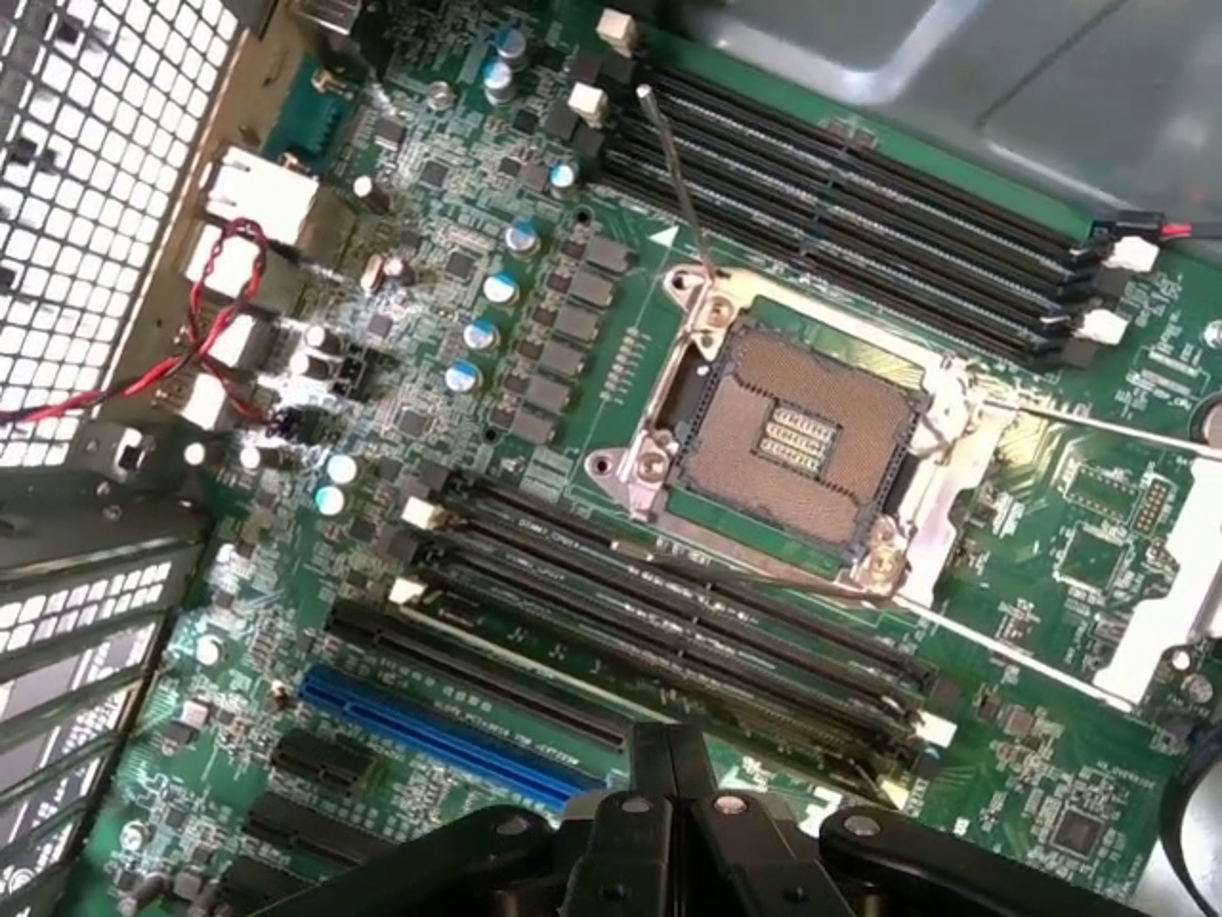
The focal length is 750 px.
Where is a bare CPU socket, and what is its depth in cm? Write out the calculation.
Position in the image: (793, 430)
Opposite edges: (705, 401), (894, 479)
Size in the image = √((894 − 705)² + (479 − 401)²) = 204 px
True size ≈ 5.7 cm
Depth = focal length × true size ÷ size in the image = 750 × 5.7 ÷ 204 = 21.0 cm
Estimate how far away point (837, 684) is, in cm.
20.8
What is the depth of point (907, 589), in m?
0.203
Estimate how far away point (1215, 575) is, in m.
0.159
